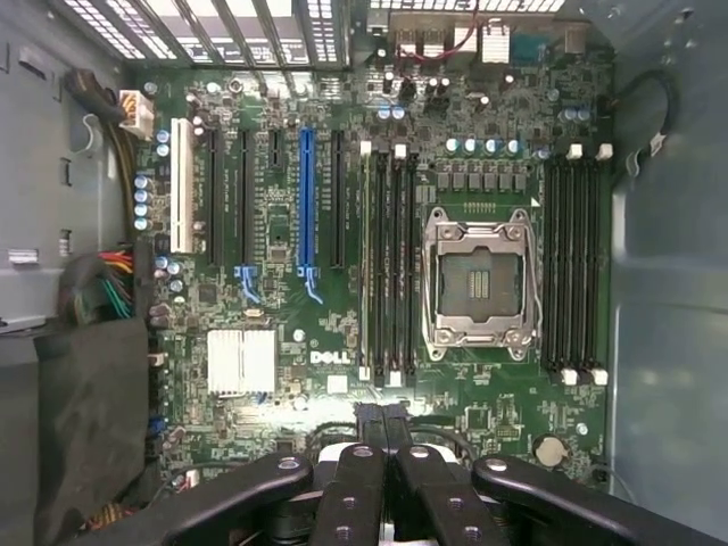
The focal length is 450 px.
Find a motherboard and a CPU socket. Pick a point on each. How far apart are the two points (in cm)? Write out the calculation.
Motherboard: at (380, 233), depth ≈ 30.4 cm
CPU socket: at (479, 264), depth ≈ 30.4 cm
Offset in the image plane ≈ 7.0 cm
Depth offset = 30.4 - 30.4 = 0.0 cm
Straight-line distance = √(offset in the image plane² + depth offset²) = √(7.0² + 0.0²) = 7.0 cm
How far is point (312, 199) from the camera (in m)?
0.30
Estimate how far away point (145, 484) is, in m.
0.29
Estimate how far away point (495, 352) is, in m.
0.31
